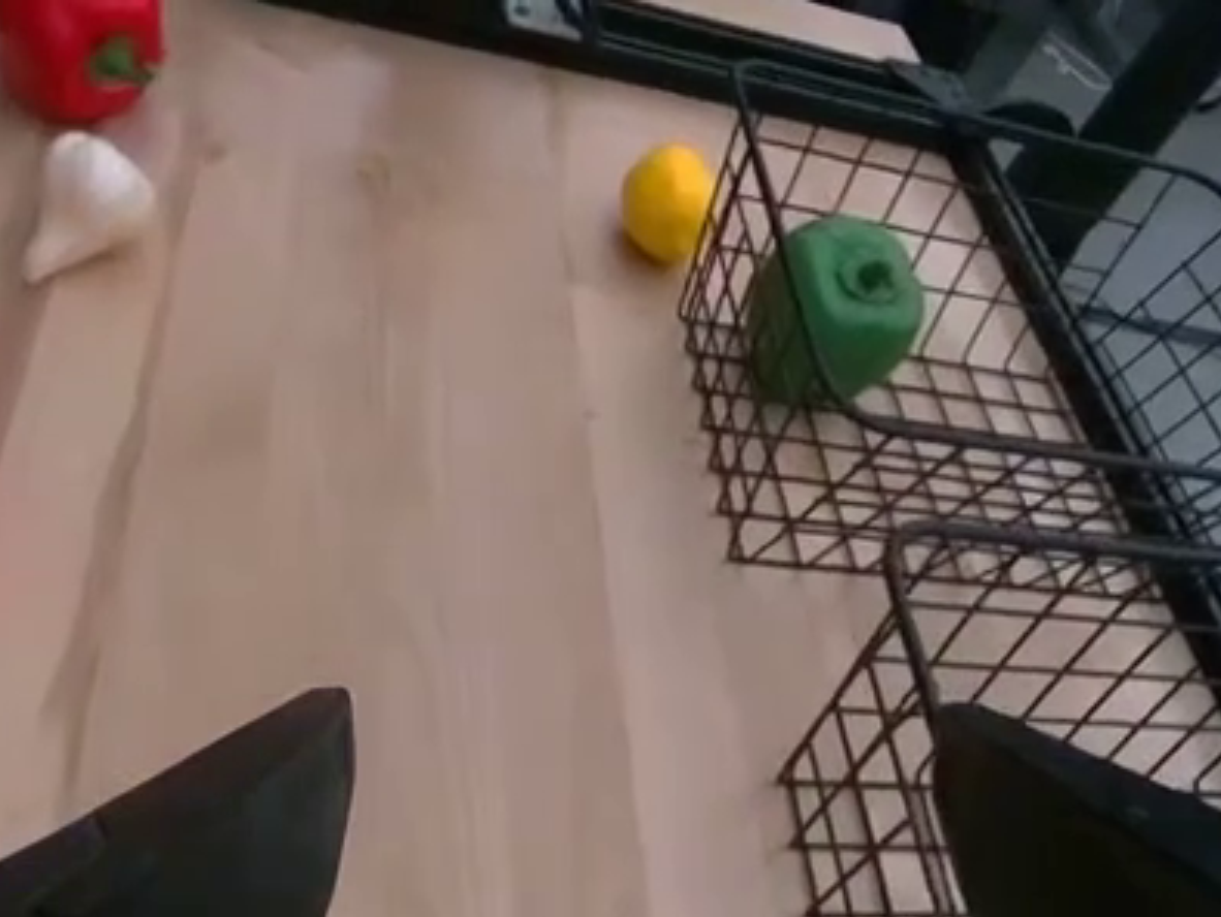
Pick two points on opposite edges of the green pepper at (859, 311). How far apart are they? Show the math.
True size ≈ 8.3 cm
Opposite edges: (748, 311), (925, 311)
Size in the image = 925 - 748 = 177 px
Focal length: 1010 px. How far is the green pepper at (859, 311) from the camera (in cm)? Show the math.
Distance from the camera = focal length × true size / size in the image = 1010 × 8.3 / 177 = 47.4 cm
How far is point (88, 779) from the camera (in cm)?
31.4
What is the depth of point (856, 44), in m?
0.77
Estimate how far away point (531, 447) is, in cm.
44.7
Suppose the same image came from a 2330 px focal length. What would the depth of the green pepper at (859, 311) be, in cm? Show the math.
Distance from the camera = focal length × true size / size in the image = 2330 × 8.3 / 177 = 109.3 cm
